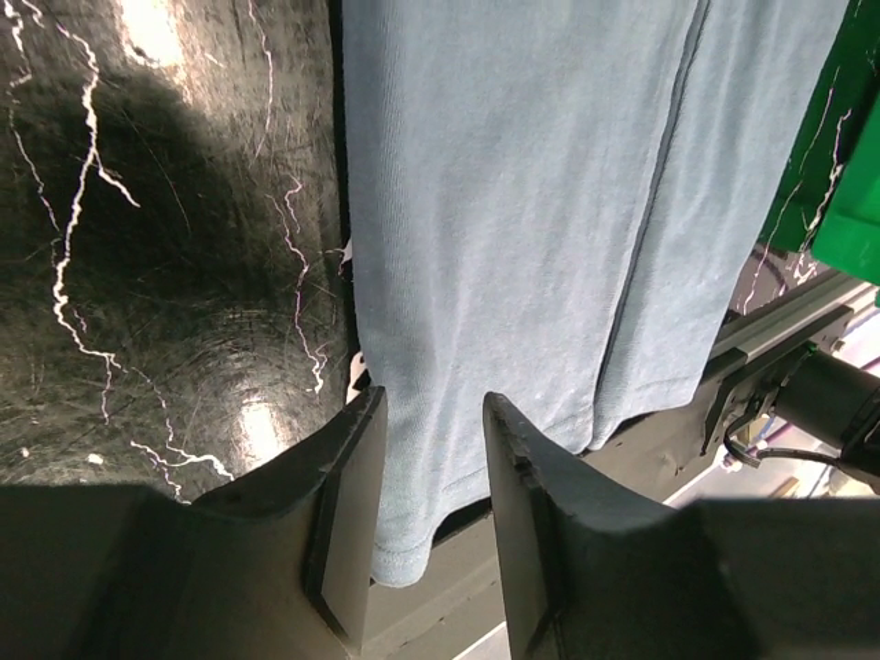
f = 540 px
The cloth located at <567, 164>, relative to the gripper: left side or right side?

Right

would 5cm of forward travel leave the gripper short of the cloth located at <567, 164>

Yes

